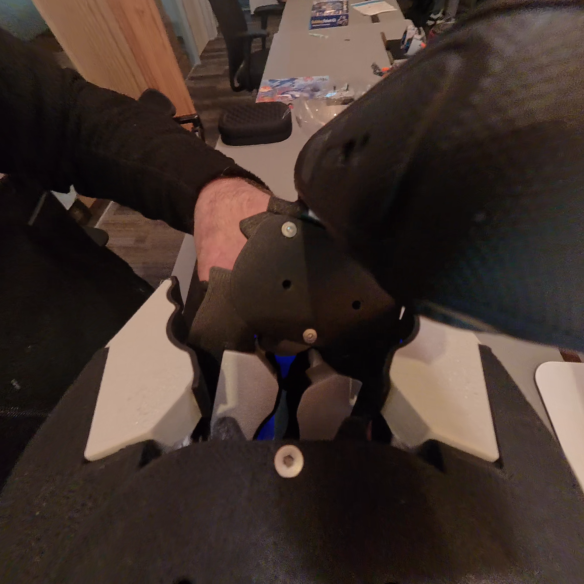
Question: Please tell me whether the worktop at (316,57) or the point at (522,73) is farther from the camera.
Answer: The worktop at (316,57).

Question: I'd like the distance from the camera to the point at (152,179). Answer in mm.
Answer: 200 millimetres.

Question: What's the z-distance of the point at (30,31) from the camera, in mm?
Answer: 1579 millimetres.

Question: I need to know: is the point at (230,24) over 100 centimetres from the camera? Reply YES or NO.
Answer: YES.

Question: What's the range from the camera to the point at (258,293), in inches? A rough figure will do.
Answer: 4 inches.

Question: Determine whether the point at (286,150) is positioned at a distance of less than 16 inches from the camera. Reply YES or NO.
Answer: NO.

